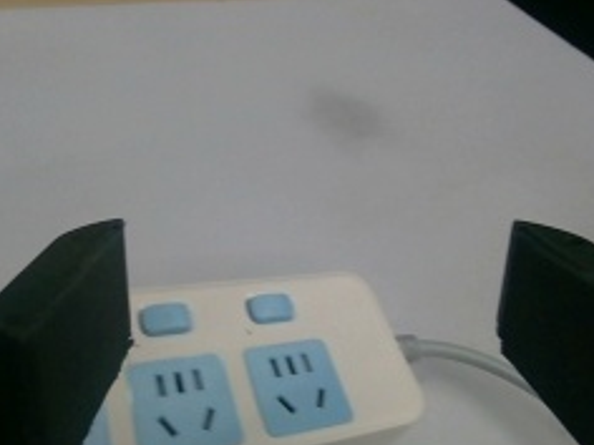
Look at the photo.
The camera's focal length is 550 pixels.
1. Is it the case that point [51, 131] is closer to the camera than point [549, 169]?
yes
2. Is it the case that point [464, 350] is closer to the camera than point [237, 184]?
yes
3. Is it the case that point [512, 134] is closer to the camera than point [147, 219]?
no
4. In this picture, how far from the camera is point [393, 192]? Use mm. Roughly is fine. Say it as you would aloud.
three hundred forty-five millimetres
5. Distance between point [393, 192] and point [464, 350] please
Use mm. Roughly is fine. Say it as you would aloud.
one hundred twenty-three millimetres
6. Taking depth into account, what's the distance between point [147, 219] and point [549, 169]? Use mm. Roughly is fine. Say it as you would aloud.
three hundred eight millimetres
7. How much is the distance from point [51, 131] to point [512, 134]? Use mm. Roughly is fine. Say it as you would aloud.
three hundred thirty-eight millimetres
